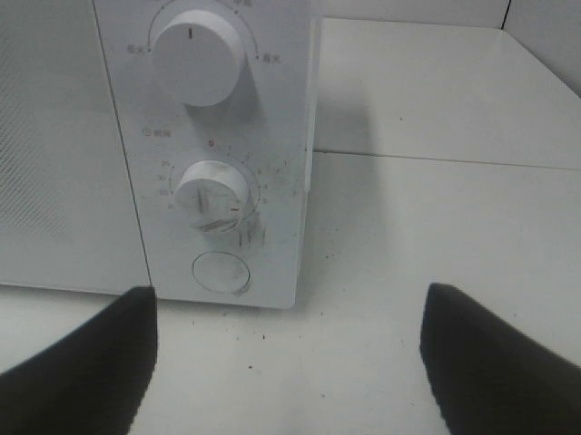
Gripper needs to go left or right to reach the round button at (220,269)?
The side of the gripper that the round button at (220,269) is on is the left.
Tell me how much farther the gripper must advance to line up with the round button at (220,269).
Depth-wise, along the approach, the round button at (220,269) lies in front of the fingers by 0.146 meters.
